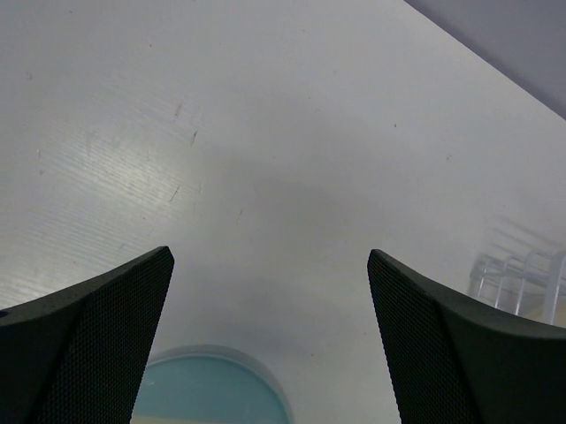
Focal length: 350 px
viewer distance to the spot at (546, 144) - 0.46 m
the spot at (421, 117)/the spot at (207, 273) closer to camera - The spot at (207, 273)
distance from camera to the spot at (414, 31) - 0.41 m
